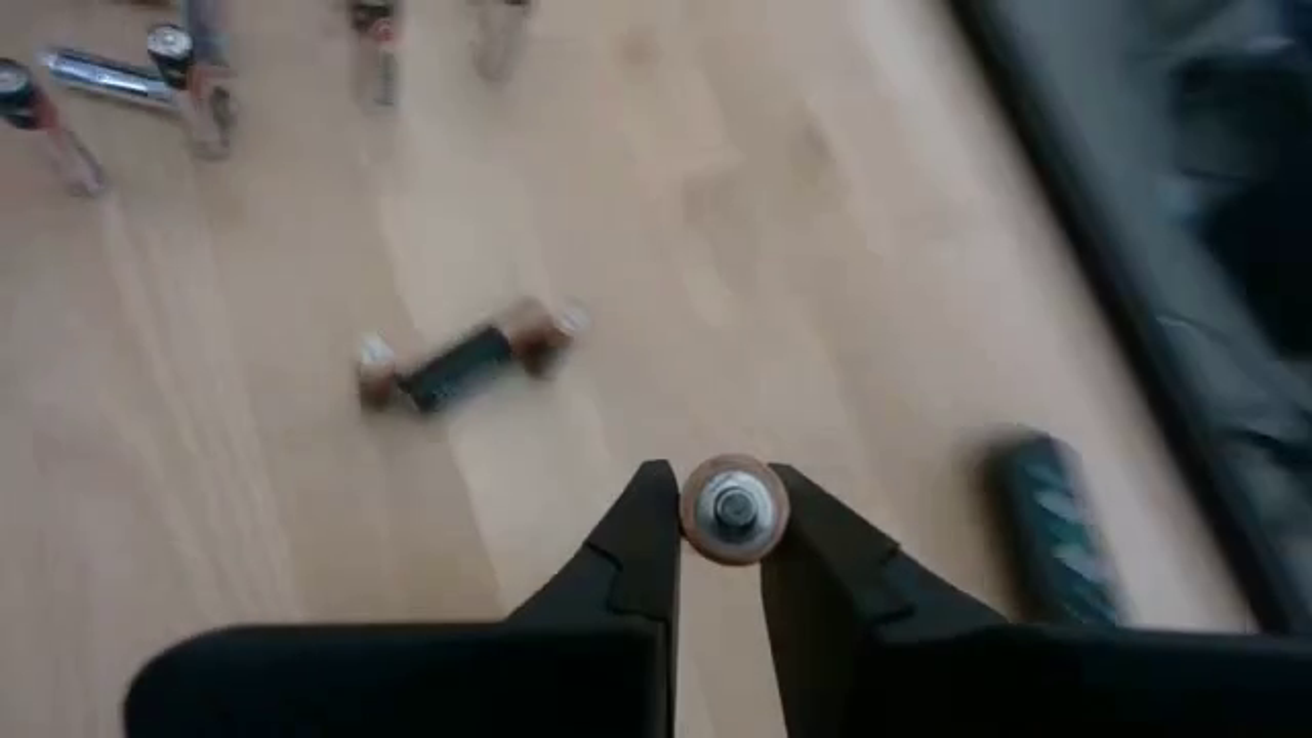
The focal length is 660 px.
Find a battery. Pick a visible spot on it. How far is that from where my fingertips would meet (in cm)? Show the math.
Where the fingertips would meet: at (723, 486), depth ≈ 10.9 cm
Battery: at (525, 337), depth ≈ 20.2 cm
Ahead = object depth - fingertip depth = 20.2 - 10.9 = 9.3 cm
Right of the fingertips ≈ -5.1 cm
Down from the fingertips ≈ -3.0 cm
Straight-line distance = √(ahead² + right² + down²) = √(9.3² + (-5.1)² + (-3.0)²) = 11.0 cm
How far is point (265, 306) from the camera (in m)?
0.18
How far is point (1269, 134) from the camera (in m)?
2.13
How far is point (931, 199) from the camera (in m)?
0.29
